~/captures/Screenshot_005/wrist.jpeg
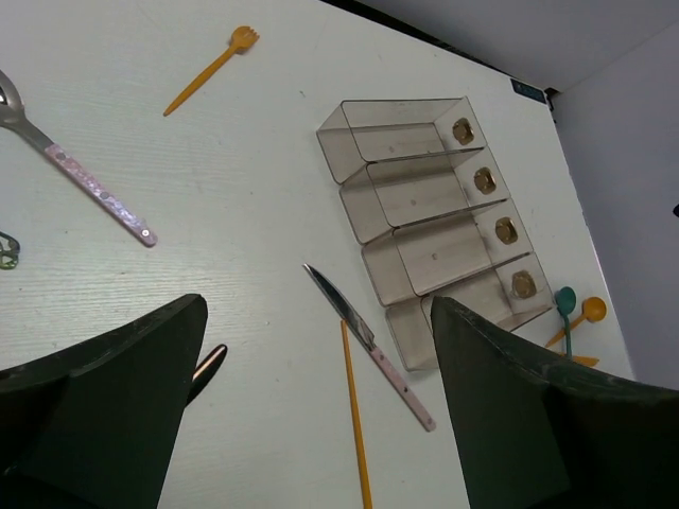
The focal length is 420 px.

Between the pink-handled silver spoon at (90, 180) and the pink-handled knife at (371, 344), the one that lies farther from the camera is the pink-handled knife.
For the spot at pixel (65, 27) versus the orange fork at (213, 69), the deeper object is the orange fork at (213, 69).
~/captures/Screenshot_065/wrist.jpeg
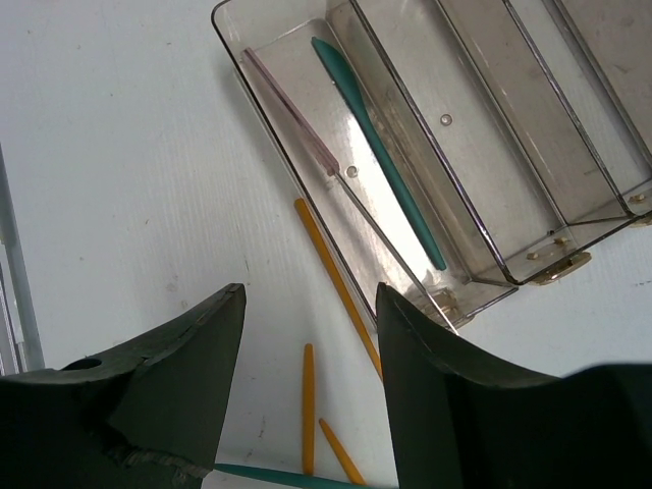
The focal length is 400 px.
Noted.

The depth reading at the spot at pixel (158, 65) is 28.8 cm.
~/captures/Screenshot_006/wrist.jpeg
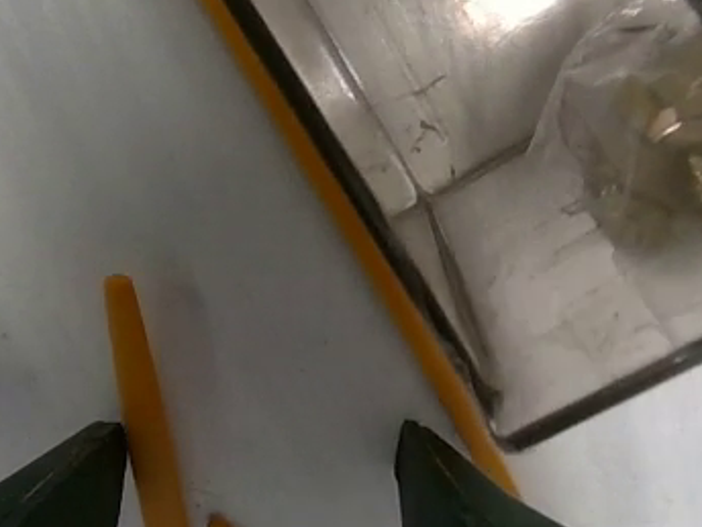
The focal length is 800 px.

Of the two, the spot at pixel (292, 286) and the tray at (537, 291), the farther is the spot at pixel (292, 286).
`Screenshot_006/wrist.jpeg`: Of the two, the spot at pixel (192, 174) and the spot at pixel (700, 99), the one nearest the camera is the spot at pixel (700, 99).
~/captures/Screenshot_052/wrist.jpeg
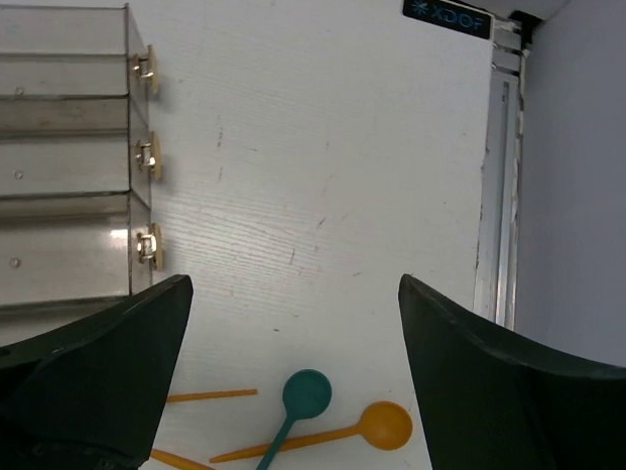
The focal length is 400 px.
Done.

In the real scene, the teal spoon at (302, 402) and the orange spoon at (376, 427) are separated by 7.0 cm, point to point.
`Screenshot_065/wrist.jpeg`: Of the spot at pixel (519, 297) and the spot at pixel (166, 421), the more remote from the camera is the spot at pixel (519, 297).
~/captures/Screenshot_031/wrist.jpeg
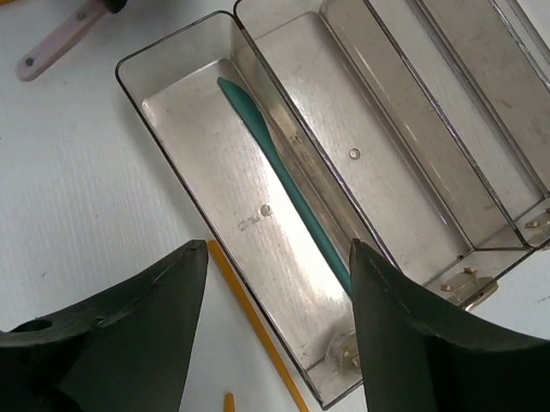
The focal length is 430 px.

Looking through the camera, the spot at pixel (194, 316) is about 13.7 cm away.
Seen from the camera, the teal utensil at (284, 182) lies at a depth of 30.2 cm.
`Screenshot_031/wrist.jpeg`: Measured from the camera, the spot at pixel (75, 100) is 29.8 cm away.
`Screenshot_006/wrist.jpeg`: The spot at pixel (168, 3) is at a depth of 11.9 cm.
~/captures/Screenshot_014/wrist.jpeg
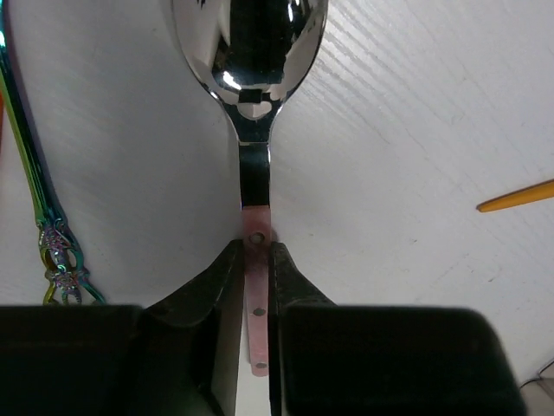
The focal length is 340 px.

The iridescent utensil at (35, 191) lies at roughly 11.7 cm from the camera.
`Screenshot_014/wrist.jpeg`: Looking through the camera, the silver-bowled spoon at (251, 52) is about 9.6 cm away.
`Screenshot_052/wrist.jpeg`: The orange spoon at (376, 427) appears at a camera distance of 34.6 cm.
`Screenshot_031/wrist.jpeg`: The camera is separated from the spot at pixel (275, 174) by 30.4 cm.
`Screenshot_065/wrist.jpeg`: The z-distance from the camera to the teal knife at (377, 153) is 28.2 cm.
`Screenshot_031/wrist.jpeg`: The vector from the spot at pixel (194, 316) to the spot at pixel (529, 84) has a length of 27.5 cm.
